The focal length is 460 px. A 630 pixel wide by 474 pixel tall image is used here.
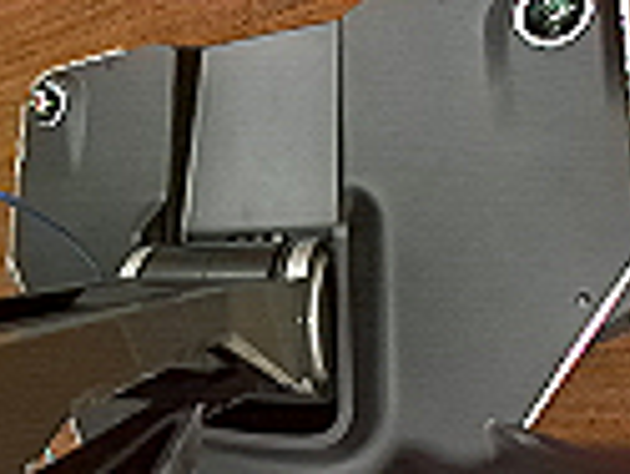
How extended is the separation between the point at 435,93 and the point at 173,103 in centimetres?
27.3

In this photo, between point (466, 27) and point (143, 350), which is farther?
point (466, 27)

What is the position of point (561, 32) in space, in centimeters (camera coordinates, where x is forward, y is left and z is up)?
(38.4, -19.9, 16.6)

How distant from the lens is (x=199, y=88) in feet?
1.718

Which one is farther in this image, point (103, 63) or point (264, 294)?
point (103, 63)

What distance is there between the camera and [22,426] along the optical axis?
12.5 cm

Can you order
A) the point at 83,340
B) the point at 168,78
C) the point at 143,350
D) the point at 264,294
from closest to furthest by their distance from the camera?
the point at 83,340
the point at 143,350
the point at 264,294
the point at 168,78

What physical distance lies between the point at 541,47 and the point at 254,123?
27.7 cm

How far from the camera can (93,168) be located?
1.669 feet

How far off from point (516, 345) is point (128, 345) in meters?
0.317

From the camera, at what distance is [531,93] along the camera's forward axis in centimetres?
39.5

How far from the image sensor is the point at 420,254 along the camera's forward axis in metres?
0.399

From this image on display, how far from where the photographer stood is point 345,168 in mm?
424

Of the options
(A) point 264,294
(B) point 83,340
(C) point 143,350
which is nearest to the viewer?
(B) point 83,340

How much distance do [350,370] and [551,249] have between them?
0.624ft

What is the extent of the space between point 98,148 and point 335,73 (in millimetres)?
281

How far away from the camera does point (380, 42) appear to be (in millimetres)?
432

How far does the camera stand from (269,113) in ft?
1.624

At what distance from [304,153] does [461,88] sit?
0.158 metres

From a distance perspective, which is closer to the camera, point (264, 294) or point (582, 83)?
point (264, 294)

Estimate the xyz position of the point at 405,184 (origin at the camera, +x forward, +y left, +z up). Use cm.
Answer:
(41.1, -8.0, 4.7)

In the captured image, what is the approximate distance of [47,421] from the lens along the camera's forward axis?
0.435 ft

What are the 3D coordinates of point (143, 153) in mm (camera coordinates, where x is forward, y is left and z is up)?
(491, 189, 92)
